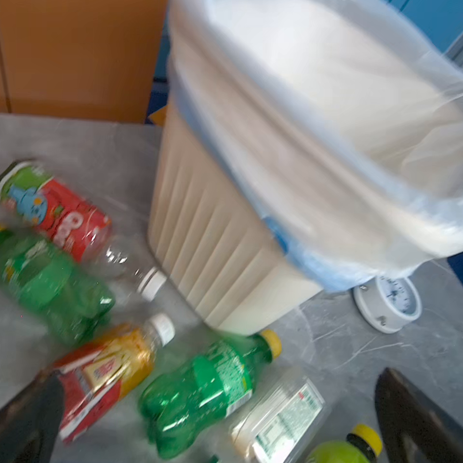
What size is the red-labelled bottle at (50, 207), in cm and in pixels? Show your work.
Real span ≈ 13.1 cm
Edges: (3, 172), (102, 245)
Span in the image = √((102 − 3)² + (245 − 172)²) = 123 px
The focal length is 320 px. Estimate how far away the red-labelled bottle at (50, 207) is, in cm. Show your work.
Depth = focal length × real span ÷ span in the image = 320 × 13.1 ÷ 123 = 34.1 cm
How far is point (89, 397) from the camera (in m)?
0.27
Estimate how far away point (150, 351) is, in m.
0.31
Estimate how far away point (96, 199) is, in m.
0.44
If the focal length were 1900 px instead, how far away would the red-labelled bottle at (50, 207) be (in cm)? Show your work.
Depth = focal length × real span ÷ span in the image = 1900 × 13.1 ÷ 123 = 202.4 cm
